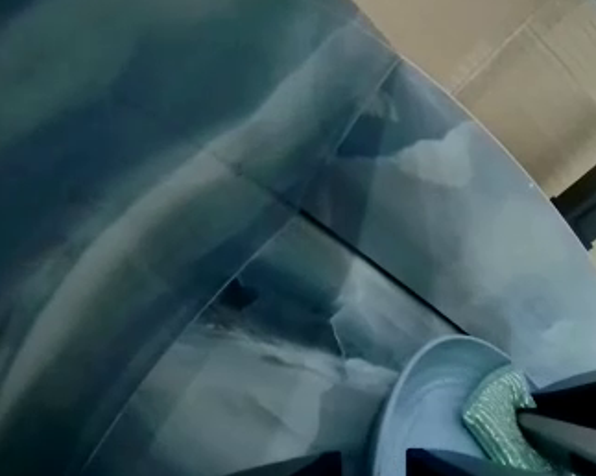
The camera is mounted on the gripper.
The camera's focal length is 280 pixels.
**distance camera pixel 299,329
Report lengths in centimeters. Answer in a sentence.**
Pixel 299,329 sits 14.2 cm from the camera.

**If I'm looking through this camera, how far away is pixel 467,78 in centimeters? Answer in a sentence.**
In camera coordinates, pixel 467,78 has a depth of 24.0 cm.

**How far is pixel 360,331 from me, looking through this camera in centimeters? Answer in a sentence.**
Pixel 360,331 appears at a camera distance of 16.1 cm.

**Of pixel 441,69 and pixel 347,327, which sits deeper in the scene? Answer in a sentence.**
Seen from the camera, of pixel 441,69 and pixel 347,327 the further one is pixel 441,69.

